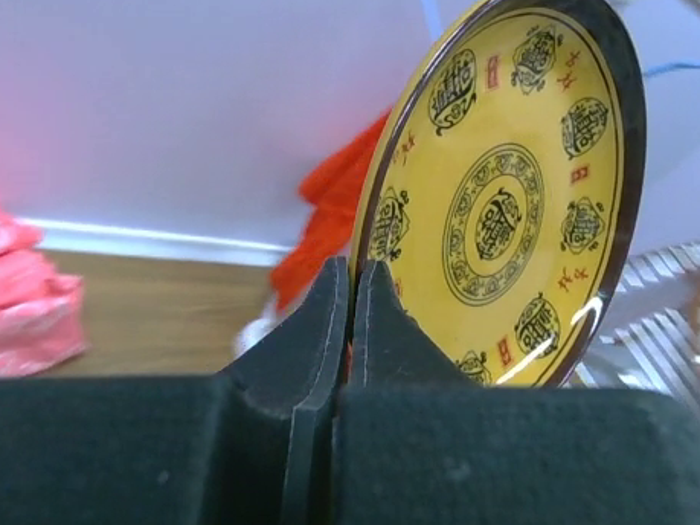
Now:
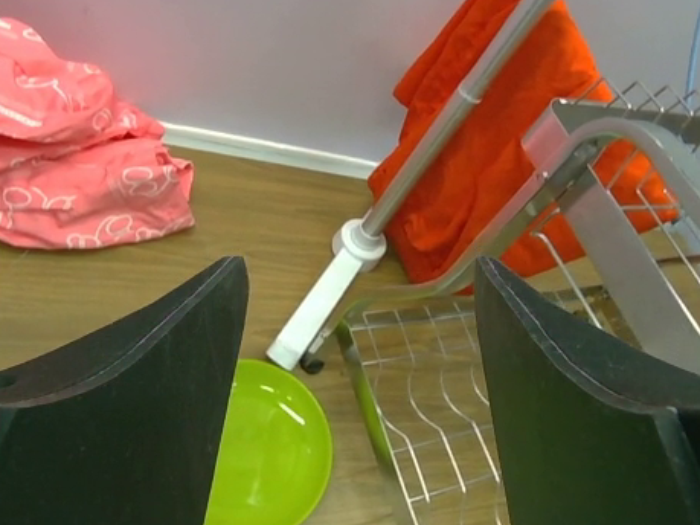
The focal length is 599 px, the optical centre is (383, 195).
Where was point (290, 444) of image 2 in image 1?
out of view
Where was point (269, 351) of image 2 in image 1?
hidden
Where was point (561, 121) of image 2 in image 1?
hidden
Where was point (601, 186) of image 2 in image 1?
hidden
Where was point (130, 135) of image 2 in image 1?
[4, 252]
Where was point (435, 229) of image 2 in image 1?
hidden
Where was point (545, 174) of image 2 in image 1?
hidden
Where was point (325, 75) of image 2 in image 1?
[225, 170]
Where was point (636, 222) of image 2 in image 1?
hidden
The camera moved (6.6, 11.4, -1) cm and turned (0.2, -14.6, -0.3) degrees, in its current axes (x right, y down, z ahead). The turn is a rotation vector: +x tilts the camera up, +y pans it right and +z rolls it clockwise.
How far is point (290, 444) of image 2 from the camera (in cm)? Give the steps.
Match in image 1: out of view, so can't triangulate
Estimated depth: about 51.7 cm
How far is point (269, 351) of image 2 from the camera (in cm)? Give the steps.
Match in image 1: hidden, so can't triangulate
Estimated depth: about 55.2 cm
